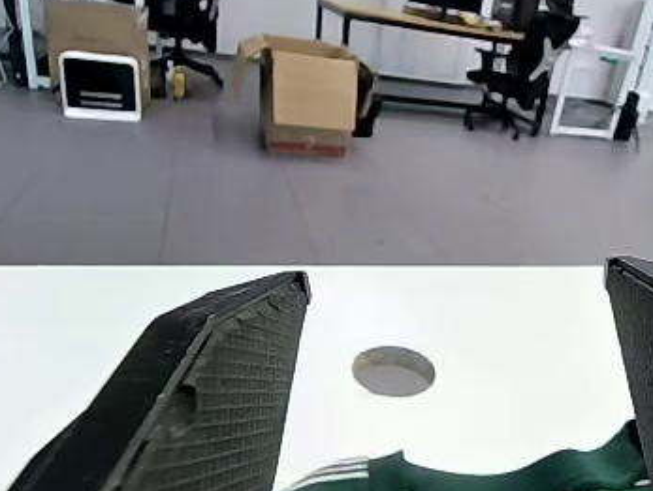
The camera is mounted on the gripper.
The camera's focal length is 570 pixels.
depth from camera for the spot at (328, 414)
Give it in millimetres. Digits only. 339
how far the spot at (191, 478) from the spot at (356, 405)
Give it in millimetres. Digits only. 295
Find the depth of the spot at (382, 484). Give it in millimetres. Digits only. 283
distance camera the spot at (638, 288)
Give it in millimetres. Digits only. 78
